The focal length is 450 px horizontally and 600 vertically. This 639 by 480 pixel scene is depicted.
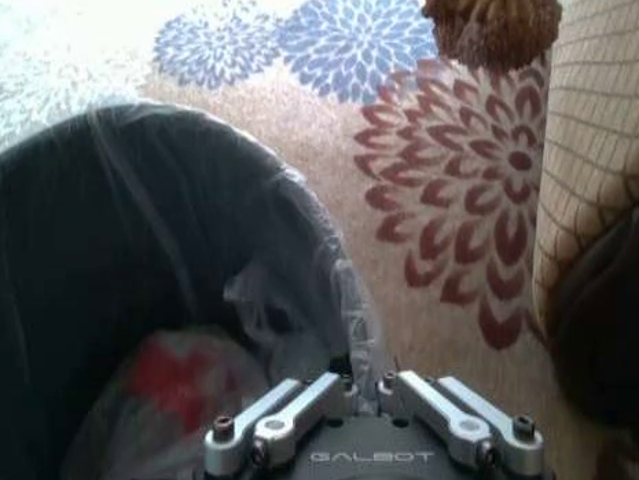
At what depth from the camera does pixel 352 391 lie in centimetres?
15.8

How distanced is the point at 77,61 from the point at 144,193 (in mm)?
851

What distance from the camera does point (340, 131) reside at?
2.604ft

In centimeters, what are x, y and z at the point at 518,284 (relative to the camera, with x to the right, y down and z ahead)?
(27.8, 4.6, 61.6)

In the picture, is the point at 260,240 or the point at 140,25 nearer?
the point at 260,240

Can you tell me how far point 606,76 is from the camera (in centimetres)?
47.7

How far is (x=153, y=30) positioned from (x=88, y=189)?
2.845 feet

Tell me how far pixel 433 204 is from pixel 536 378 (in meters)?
0.245

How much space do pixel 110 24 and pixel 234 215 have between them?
957 mm

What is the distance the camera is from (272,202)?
20.8 cm

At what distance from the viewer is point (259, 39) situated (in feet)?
3.160

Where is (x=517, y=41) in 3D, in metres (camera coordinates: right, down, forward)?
(0.127, -0.095, 0.279)

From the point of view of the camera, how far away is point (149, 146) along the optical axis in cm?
22.3

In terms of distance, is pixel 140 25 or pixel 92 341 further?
pixel 140 25

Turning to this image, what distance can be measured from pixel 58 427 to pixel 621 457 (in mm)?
547

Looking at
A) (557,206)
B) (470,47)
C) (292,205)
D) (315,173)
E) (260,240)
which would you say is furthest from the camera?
(315,173)

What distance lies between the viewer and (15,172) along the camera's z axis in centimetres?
21.4

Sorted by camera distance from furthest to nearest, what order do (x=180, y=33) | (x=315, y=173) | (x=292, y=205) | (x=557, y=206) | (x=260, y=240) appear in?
(x=180, y=33) → (x=315, y=173) → (x=557, y=206) → (x=260, y=240) → (x=292, y=205)

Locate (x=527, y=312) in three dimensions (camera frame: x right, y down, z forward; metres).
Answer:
(0.277, 0.073, 0.590)

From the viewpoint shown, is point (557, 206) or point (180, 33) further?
point (180, 33)

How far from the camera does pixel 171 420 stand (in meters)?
0.238

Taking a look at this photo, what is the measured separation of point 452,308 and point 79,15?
96.3 centimetres

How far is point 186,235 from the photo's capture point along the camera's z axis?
24.4 cm
